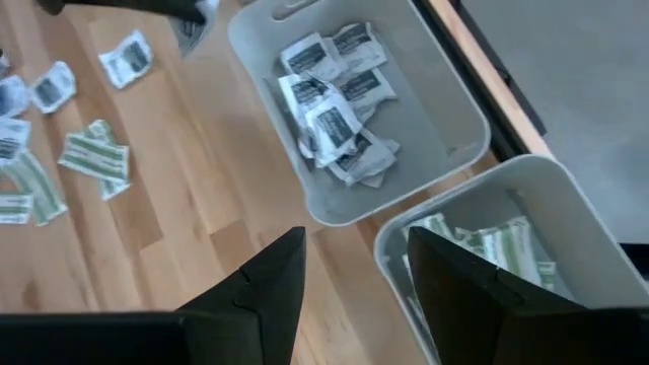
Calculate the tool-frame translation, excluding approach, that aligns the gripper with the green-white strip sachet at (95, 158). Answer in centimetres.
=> left by 26.0 / down by 4.3
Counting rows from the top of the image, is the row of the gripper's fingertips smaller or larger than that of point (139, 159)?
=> larger
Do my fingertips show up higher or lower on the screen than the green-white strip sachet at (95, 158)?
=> lower
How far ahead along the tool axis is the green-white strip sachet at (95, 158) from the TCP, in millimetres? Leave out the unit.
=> 236
